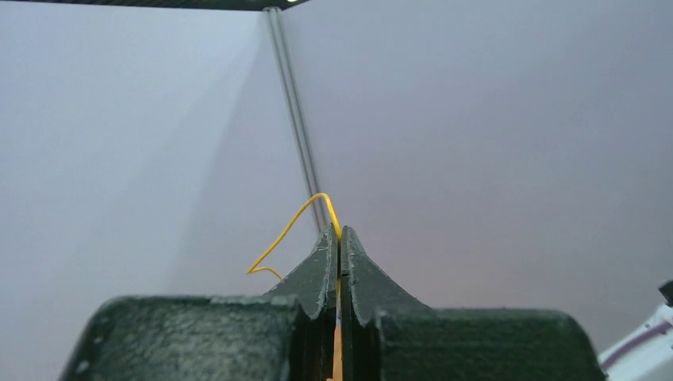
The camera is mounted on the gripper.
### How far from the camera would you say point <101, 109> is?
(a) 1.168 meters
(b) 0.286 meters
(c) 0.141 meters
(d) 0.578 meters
d

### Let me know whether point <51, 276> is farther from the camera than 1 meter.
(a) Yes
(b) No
b

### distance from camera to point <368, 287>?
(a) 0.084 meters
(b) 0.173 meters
a

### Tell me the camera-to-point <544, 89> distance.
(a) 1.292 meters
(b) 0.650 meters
b

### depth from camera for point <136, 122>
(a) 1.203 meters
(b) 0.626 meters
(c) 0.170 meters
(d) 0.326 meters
b

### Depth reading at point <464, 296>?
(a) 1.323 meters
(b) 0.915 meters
b

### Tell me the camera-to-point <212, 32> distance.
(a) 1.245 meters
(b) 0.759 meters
b

